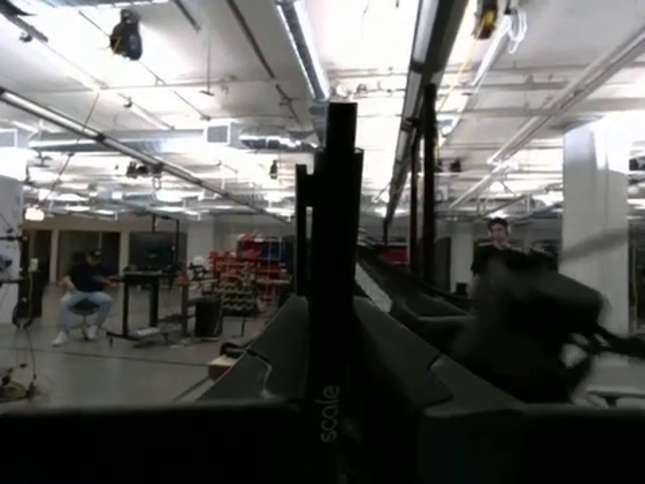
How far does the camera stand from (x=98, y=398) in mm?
3288

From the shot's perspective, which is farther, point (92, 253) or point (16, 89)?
point (92, 253)

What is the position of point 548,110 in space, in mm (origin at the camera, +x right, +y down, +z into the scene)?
(2018, -1170, 3985)

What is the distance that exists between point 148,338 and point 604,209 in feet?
16.371

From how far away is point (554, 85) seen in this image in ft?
12.236

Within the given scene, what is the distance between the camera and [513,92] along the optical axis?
3854mm

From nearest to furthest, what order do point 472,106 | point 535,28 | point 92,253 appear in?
point 535,28 < point 472,106 < point 92,253

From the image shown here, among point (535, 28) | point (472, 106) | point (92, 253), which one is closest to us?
point (535, 28)

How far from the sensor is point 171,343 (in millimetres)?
5156

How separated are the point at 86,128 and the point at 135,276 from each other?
5.877 ft

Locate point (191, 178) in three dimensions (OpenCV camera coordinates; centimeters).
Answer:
(-163.4, -79.2, 533.6)

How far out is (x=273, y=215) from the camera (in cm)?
551.7

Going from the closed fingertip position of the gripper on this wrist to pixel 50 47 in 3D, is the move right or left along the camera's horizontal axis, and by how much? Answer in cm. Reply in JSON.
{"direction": "left", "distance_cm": 227.3}

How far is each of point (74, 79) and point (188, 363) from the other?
2977 millimetres

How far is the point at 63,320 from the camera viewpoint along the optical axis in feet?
16.162

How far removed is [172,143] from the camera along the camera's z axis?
487.5cm

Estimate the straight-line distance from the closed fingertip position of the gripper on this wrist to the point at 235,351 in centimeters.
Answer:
165.2

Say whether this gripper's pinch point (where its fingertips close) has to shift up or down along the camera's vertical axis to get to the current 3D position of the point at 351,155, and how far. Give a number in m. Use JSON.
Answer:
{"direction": "up", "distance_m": 0.038}

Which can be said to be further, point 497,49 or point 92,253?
point 92,253

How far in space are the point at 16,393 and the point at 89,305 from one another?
1.869 m

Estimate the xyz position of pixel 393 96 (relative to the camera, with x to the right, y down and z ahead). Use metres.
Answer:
(0.630, -1.313, 3.966)

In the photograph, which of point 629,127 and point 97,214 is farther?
point 97,214

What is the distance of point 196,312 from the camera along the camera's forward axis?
5371 millimetres

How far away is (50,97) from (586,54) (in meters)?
4.875

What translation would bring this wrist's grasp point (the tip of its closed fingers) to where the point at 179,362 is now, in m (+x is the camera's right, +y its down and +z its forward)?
(-1.485, 1.223, 4.292)

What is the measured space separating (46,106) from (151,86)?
1.257 m

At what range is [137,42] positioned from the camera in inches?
132.74
